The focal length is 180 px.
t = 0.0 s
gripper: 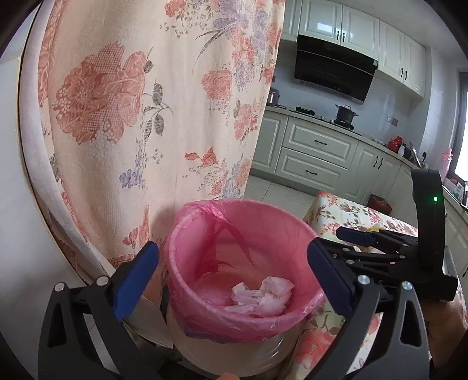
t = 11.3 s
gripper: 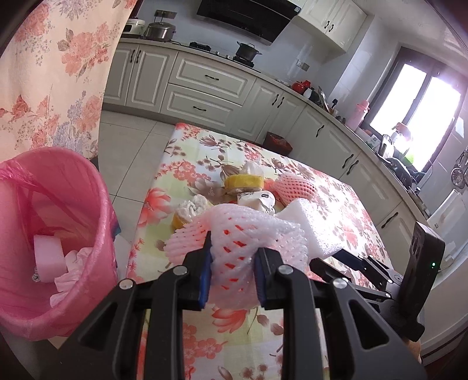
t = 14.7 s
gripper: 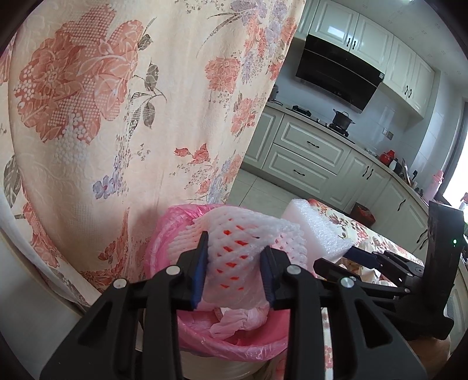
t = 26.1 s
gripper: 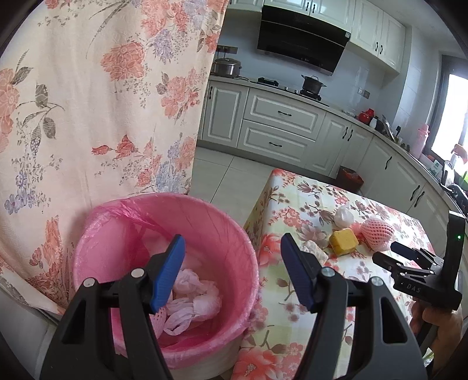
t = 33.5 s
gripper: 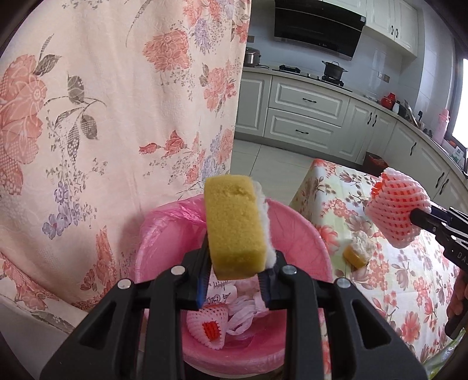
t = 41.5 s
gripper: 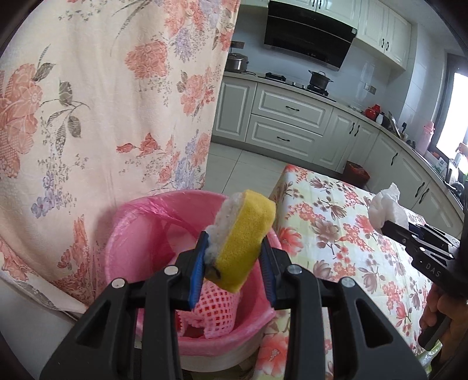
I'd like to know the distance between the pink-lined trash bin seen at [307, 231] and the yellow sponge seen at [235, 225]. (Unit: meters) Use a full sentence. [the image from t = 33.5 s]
The estimated distance from the yellow sponge seen at [235, 225] to the pink-lined trash bin seen at [307, 231] is 0.189 meters.

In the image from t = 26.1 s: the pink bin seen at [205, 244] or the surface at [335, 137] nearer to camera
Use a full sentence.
Out of the pink bin seen at [205, 244] and the surface at [335, 137], closest to the camera is the pink bin seen at [205, 244].

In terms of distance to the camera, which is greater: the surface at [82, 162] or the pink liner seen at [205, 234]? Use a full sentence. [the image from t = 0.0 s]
Of the surface at [82, 162] and the pink liner seen at [205, 234], the one farther from the camera is the pink liner seen at [205, 234].

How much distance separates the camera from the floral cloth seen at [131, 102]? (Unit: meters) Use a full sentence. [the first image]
The photo places the floral cloth seen at [131, 102] at a depth of 0.136 meters.

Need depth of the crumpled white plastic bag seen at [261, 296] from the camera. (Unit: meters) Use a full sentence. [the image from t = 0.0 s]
The crumpled white plastic bag seen at [261, 296] sits 0.297 meters from the camera.

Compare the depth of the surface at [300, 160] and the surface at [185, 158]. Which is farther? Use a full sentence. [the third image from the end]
From the camera's viewpoint, the farther of the surface at [300, 160] and the surface at [185, 158] is the surface at [300, 160].

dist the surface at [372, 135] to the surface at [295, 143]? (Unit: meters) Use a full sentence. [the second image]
Between the surface at [372, 135] and the surface at [295, 143], the distance is 0.832 meters.

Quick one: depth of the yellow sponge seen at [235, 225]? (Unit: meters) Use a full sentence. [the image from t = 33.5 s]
Relative to the camera, the yellow sponge seen at [235, 225] sits at a depth of 0.077 meters.

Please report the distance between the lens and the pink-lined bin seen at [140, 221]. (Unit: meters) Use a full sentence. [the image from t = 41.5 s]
Looking through the camera, the pink-lined bin seen at [140, 221] is about 0.254 meters away.

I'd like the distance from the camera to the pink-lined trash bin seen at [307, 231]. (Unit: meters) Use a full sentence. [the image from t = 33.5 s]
In camera coordinates, the pink-lined trash bin seen at [307, 231] has a depth of 0.230 meters.

